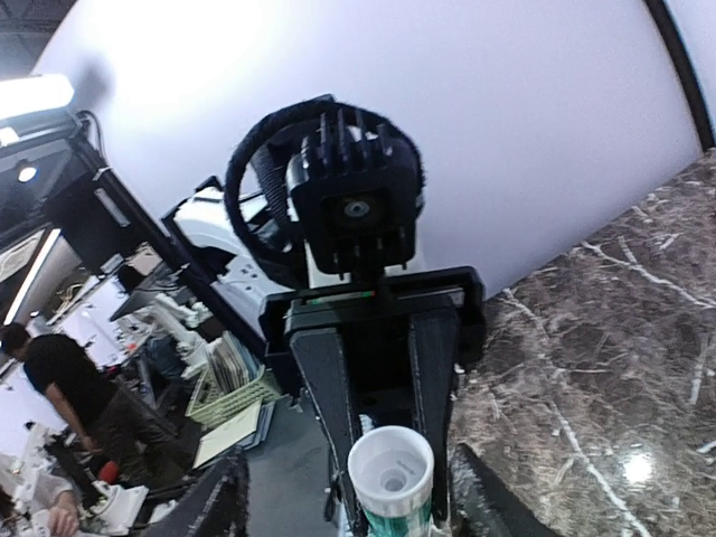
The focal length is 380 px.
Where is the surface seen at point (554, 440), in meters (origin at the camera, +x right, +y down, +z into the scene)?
(0.229, 0.189, 0.354)

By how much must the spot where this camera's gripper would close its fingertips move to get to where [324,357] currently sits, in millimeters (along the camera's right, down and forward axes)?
(-9, -19, 50)

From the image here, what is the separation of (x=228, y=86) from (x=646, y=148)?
0.737m

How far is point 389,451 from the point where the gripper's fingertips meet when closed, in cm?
1.4

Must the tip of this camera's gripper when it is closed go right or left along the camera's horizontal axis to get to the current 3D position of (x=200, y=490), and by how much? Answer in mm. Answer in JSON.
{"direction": "left", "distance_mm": 32}

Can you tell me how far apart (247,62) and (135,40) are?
226 millimetres

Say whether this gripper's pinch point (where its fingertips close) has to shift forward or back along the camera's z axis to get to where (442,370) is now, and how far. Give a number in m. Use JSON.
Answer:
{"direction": "forward", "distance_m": 0.041}

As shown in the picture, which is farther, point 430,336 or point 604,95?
point 604,95

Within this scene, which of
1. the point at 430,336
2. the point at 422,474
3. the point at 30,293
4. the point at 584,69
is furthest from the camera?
the point at 30,293

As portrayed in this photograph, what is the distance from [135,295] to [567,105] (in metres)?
1.092

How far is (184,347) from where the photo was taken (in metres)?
1.260

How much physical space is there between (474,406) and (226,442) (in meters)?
0.568

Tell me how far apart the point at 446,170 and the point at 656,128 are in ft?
1.382

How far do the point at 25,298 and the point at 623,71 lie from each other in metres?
5.652

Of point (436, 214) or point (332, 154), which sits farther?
point (436, 214)

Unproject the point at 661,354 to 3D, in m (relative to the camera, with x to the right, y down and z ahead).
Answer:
(0.355, 0.096, 0.326)

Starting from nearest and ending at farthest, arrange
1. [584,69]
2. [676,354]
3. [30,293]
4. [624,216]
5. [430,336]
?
[430,336], [676,354], [584,69], [624,216], [30,293]

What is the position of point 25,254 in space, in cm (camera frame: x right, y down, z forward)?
(-427.1, -19.8, 383.5)

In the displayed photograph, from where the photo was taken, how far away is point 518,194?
0.588 metres

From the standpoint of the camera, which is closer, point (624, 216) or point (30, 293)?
point (624, 216)

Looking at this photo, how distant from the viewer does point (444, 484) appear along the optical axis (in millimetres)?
114

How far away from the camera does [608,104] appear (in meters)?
0.508

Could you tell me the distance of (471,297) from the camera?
16.6 centimetres

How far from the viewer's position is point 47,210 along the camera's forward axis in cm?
66.2

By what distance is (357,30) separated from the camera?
505mm

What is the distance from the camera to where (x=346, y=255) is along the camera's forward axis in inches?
5.00

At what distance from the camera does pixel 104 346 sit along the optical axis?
3.047 meters
